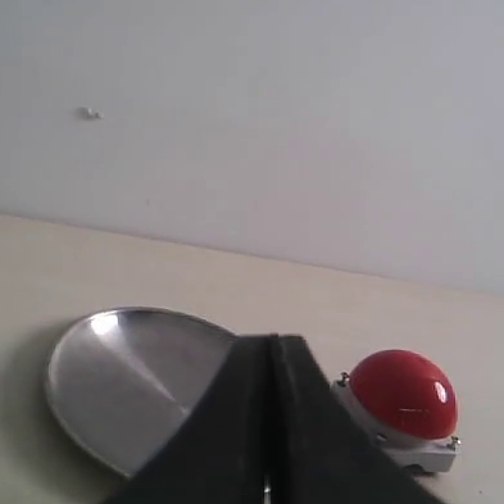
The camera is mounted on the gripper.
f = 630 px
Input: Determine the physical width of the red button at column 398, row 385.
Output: Probably around 86mm.
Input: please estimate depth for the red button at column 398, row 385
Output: 497mm, roughly.
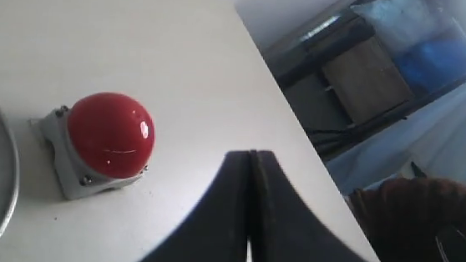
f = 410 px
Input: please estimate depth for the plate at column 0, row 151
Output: 337mm, roughly.
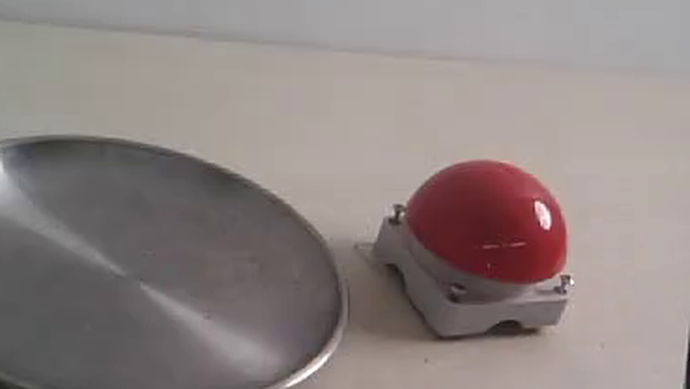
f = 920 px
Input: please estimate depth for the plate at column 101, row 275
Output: 423mm, roughly.
